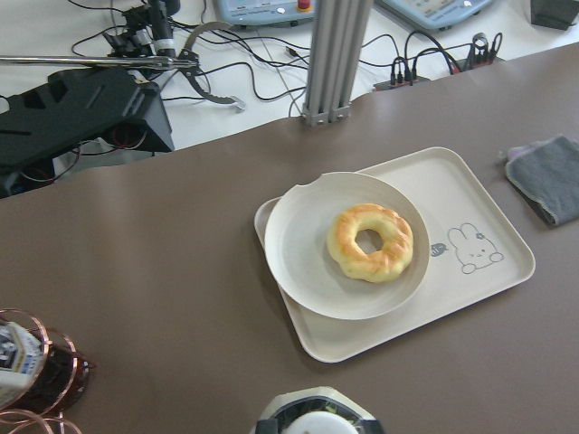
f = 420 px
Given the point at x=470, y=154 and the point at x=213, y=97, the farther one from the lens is the point at x=213, y=97.
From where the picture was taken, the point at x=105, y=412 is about 43 cm away.
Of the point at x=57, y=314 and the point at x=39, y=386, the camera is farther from the point at x=57, y=314.
